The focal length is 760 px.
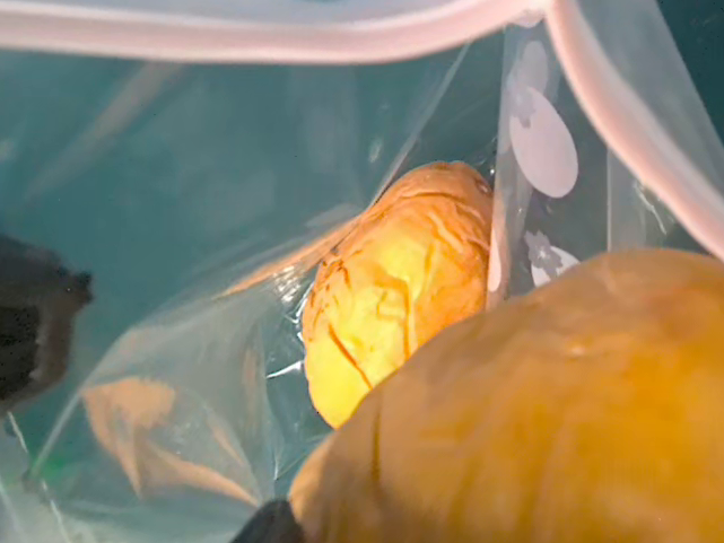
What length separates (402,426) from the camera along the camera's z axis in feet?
0.318

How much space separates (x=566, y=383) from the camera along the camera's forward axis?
85mm

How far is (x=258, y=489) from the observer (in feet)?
1.109

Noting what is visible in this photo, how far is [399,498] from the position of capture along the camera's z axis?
0.094 m

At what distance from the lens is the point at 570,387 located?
0.085 metres

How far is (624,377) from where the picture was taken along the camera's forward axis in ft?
0.270

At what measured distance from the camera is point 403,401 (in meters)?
0.099

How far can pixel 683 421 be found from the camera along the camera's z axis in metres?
0.079

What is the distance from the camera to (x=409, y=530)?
0.302ft
